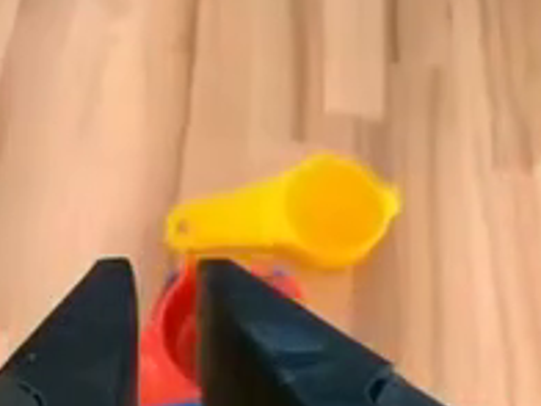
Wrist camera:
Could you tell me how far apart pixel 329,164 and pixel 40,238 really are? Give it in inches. 7.4 in
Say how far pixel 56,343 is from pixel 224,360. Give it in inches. 0.9 in
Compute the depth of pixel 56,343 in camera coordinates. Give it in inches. 3.1 in
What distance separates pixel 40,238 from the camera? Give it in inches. 22.3 in
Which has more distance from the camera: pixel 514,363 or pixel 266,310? pixel 514,363
